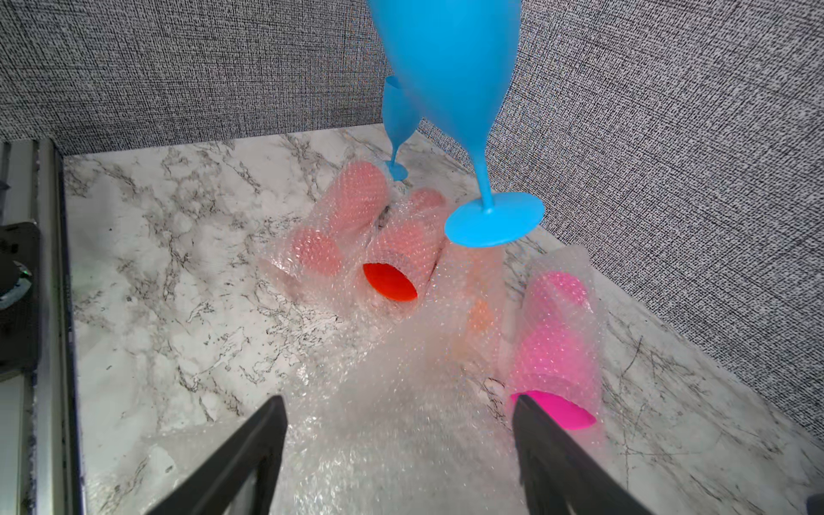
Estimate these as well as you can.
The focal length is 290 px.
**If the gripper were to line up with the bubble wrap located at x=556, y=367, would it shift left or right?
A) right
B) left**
A)

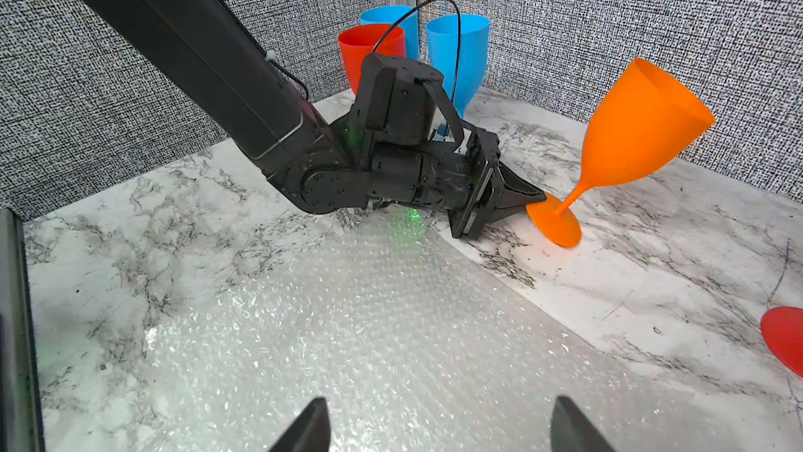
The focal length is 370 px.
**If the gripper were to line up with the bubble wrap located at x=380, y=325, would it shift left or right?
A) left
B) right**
A)

